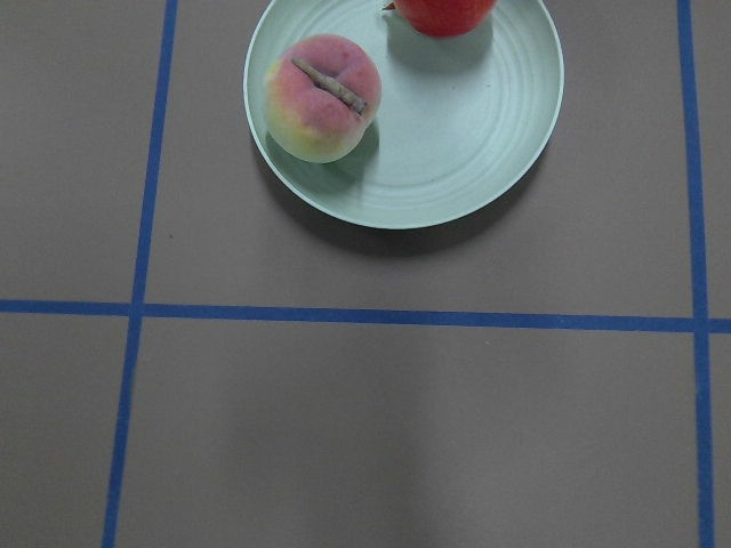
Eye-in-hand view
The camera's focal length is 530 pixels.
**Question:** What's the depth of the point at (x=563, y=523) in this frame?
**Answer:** ~35.6 cm

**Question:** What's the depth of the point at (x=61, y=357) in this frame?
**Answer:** ~39.9 cm

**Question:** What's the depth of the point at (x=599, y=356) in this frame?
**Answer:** ~36.9 cm

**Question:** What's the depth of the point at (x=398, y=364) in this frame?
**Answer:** ~37.9 cm

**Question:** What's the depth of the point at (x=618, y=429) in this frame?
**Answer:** ~36.1 cm

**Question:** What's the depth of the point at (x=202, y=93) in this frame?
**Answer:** ~41.9 cm

